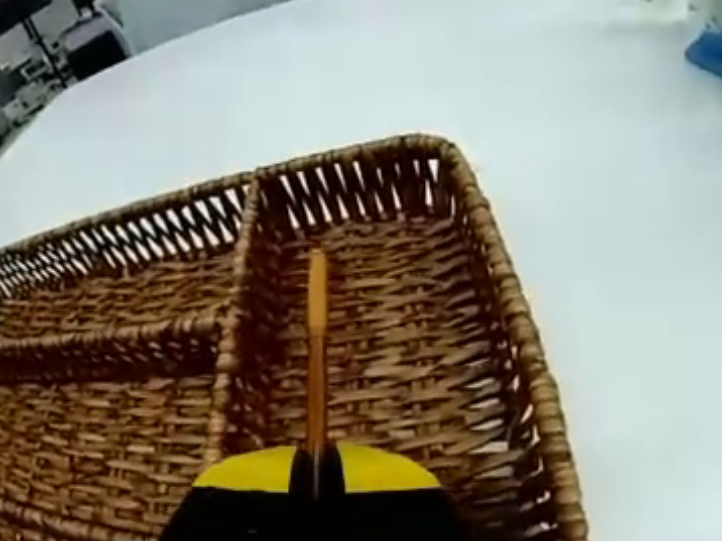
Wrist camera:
1. Between the spot at pixel (158, 23) and the spot at pixel (83, 346), which is at greater depth?
The spot at pixel (158, 23)
2. How far is the spot at pixel (122, 336) from me, looking through this camera? Measure in cm.
15.4 centimetres
3. Now find how far the spot at pixel (122, 336) is from the spot at pixel (158, 23). Measure in cm.
86.5 centimetres
4. How far off is the spot at pixel (146, 105) from whoever took this picture? Measure in cm.
47.5 centimetres
